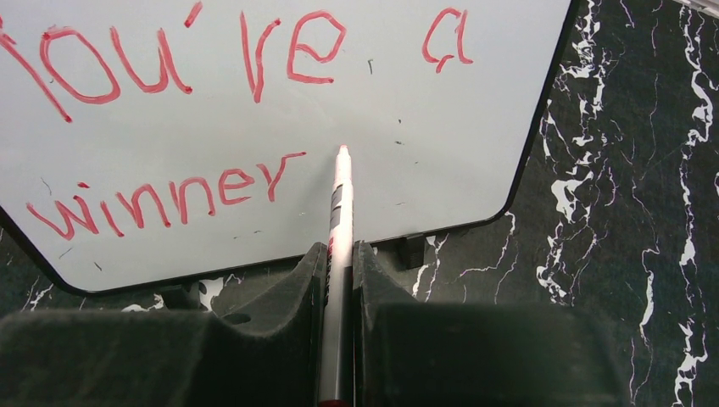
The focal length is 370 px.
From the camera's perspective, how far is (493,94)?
19.2cm

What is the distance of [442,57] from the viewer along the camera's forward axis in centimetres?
17.4

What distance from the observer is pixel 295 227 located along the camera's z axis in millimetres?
224

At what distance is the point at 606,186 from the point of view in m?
0.33

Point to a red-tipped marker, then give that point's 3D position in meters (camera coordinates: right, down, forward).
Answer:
(340, 203), at (-0.009, -0.001, 0.158)

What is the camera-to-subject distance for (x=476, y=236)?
0.30m

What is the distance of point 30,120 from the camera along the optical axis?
0.15 m

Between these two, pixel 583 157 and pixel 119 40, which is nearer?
pixel 119 40

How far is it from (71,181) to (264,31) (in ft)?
0.39

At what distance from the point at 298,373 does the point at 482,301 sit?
243 millimetres

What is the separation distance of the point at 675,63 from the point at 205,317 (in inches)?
20.67

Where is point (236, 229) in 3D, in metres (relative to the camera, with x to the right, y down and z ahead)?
(-0.074, 0.013, 0.217)

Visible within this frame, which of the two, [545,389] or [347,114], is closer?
[545,389]

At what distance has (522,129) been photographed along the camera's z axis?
0.21 m

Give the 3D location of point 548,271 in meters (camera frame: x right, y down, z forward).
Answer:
(0.154, 0.053, 0.301)

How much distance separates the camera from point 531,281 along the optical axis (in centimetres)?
29.6

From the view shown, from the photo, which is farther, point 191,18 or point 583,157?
point 583,157

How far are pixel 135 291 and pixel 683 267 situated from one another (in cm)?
44.1
